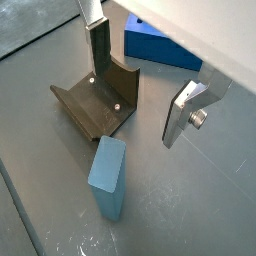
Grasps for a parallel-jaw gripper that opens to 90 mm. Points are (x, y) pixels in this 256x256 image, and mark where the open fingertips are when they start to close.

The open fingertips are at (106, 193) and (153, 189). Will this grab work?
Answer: No

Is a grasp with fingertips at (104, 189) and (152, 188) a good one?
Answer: No

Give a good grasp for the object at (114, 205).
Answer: [[89, 170], [131, 185]]

